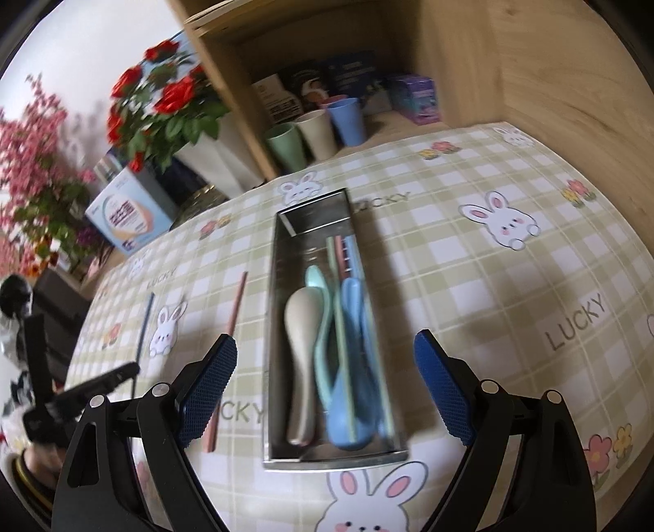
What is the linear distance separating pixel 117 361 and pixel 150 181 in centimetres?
49.6

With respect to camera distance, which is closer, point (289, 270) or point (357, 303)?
point (357, 303)

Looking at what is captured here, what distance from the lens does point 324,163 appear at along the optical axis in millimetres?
455

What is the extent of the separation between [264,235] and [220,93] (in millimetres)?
273

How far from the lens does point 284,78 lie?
1.587ft

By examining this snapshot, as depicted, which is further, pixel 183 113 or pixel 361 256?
pixel 183 113

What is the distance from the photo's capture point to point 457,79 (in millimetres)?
329

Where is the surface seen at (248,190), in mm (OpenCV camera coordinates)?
(-165, -181, 529)

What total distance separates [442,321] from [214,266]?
324 millimetres

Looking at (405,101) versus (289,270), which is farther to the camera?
(405,101)

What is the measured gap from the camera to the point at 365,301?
205mm

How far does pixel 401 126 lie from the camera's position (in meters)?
0.526

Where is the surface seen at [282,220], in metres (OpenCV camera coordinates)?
(-0.051, -0.065, 0.314)

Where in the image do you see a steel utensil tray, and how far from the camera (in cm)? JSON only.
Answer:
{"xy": [273, 327], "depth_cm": 20.6}

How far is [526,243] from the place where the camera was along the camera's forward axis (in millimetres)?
203

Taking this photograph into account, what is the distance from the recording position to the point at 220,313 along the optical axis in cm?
29.6

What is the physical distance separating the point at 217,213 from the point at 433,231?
422 mm

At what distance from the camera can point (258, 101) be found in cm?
49.6
